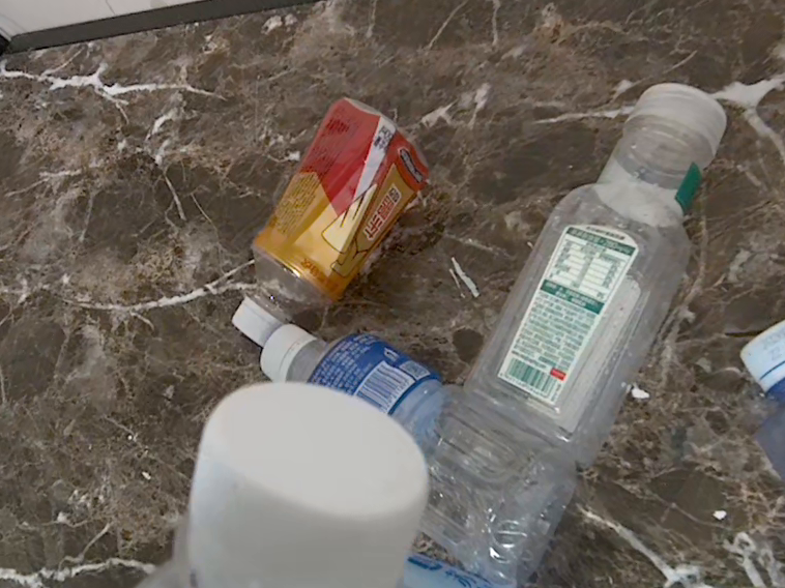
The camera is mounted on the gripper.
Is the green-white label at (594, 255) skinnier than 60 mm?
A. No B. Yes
B
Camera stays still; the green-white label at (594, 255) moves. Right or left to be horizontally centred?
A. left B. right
A
